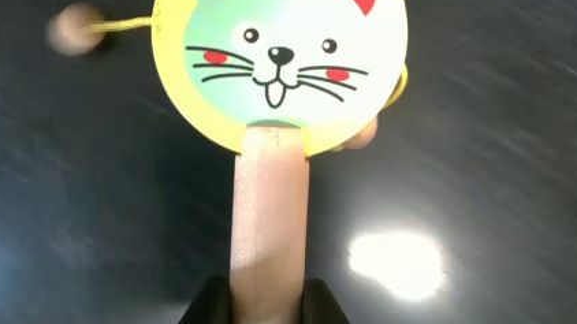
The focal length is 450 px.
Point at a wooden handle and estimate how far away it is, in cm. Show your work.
Position in the image: (268, 212)
Endpoints: (230, 256), (303, 260)
Size in the image = √((303 − 230)² + (260 − 256)²) = 73 px
Actual size ≈ 1.4 cm
Depth = focal length × actual size ÷ size in the image = 450 × 1.4 ÷ 73 = 8.6 cm
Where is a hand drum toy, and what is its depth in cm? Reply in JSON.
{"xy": [275, 28], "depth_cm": 8.4}
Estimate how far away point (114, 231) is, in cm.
12.9
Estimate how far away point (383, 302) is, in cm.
13.3
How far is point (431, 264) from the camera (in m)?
0.133
